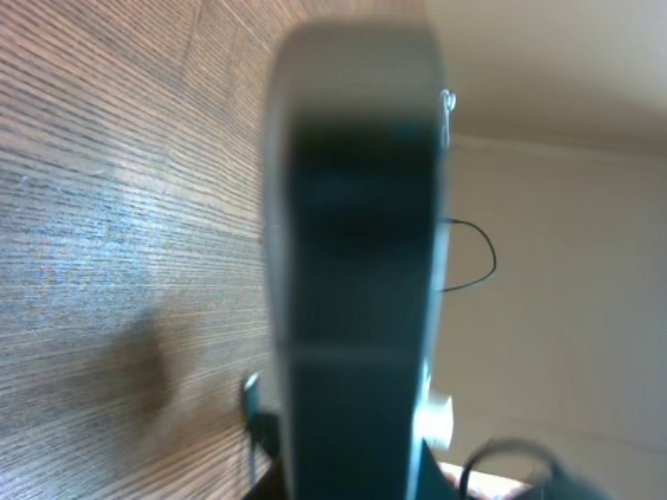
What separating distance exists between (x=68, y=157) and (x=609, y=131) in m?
0.990

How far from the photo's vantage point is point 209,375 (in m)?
0.261

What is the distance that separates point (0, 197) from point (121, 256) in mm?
52

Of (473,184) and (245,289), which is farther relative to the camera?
(473,184)

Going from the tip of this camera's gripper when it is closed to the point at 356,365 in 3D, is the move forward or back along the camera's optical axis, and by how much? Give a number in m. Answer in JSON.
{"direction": "back", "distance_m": 0.039}

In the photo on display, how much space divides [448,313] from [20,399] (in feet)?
3.122

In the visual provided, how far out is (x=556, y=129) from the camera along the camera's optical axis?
0.925m

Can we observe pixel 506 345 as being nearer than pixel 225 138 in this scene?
No

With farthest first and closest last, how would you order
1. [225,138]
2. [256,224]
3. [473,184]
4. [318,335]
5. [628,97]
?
[473,184] → [628,97] → [256,224] → [225,138] → [318,335]

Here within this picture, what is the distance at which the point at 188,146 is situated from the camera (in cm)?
21.1

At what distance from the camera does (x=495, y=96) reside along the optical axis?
0.850 m

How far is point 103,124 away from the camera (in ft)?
0.542

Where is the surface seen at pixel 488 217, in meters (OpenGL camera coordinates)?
(0.357, 0.075, -1.018)

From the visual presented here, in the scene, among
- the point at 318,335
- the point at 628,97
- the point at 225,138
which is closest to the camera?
the point at 318,335

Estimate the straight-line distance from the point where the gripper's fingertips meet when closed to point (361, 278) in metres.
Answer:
0.054

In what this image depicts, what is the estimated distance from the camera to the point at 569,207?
3.158 feet

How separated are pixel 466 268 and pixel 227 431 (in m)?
0.823

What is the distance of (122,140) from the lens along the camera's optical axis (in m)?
0.174

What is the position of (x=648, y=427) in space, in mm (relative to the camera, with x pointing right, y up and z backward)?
(656, -369, -891)

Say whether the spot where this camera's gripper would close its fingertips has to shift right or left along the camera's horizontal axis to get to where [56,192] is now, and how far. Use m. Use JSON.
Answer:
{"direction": "left", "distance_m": 0.095}

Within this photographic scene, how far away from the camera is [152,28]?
0.585 ft

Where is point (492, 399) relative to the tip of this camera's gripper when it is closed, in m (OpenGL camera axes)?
(0.348, -0.297, -0.880)

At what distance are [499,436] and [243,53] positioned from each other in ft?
3.217

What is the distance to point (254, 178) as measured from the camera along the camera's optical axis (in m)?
0.271

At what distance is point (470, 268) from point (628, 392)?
0.415 m

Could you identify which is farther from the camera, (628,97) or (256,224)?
(628,97)

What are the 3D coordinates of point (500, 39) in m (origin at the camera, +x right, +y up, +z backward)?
(0.253, 0.318, -0.664)
